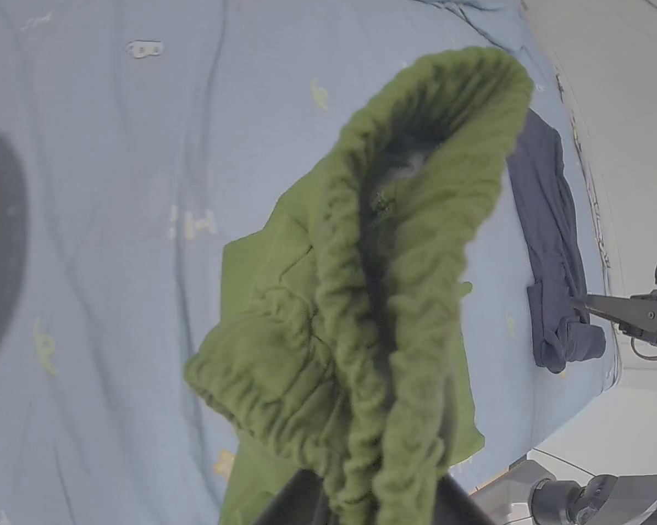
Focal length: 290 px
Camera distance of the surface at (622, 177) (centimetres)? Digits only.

55.6

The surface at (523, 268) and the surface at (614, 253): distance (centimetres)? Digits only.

50.7

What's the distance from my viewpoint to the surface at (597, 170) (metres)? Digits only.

0.628

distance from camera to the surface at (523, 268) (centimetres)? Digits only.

43.8

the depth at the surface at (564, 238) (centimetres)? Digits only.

49.8

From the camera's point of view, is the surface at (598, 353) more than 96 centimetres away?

no

